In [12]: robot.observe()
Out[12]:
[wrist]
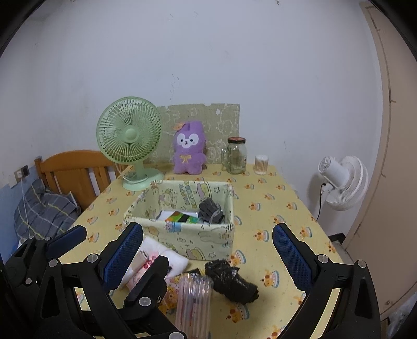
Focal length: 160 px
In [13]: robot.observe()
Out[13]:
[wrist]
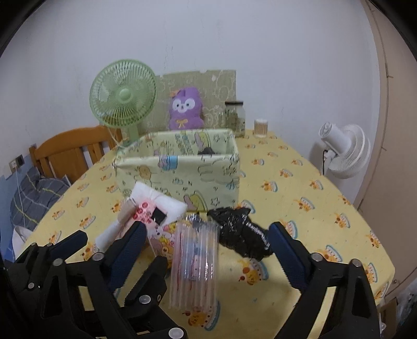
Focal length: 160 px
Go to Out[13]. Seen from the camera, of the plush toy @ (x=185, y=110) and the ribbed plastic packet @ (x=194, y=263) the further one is the plush toy.
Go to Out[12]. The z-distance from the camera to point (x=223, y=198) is 37.8 centimeters.
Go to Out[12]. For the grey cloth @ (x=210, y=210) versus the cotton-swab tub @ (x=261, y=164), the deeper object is the cotton-swab tub.
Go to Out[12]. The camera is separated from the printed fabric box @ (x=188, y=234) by 24.9 centimeters.
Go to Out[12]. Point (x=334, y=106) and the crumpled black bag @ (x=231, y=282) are 92.5 centimeters apart.
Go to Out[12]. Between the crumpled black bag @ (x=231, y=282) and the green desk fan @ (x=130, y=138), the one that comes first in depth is the crumpled black bag.
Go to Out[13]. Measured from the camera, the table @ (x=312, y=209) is 23.8 centimeters away.
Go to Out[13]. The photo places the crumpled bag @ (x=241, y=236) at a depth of 17.9 centimeters.
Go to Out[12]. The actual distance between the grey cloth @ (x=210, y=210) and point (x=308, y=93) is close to 71.5 centimeters.
